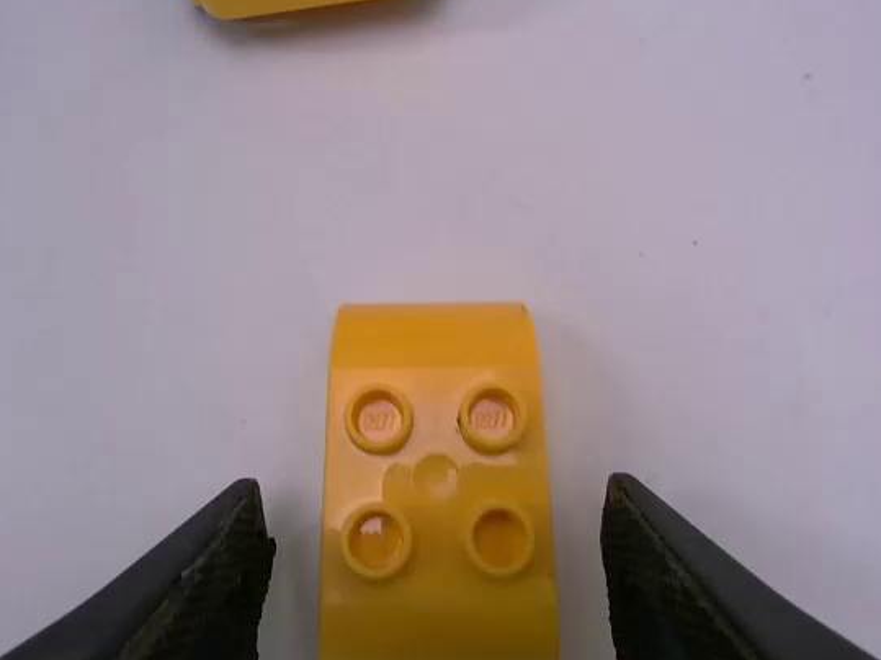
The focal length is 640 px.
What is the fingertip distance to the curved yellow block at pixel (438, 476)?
0.5 inches
